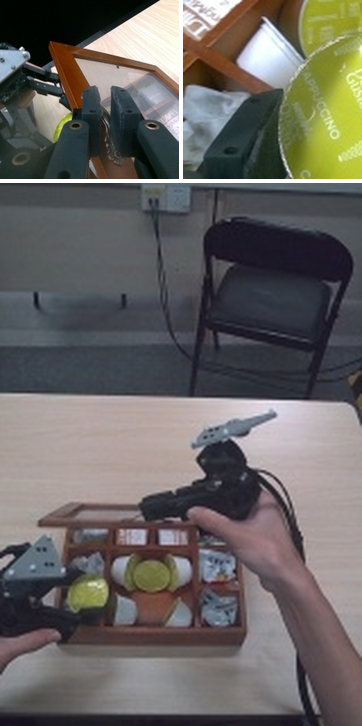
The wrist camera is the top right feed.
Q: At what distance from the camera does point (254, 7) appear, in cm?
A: Estimated at 20.2 cm.
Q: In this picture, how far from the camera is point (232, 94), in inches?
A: About 7.3 in.
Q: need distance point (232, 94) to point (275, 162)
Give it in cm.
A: 10.0 cm
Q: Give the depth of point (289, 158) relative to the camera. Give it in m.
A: Depth: 0.089 m.
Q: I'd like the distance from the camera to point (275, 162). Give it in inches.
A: Depth: 3.5 in.
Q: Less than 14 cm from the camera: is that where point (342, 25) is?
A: Nope.
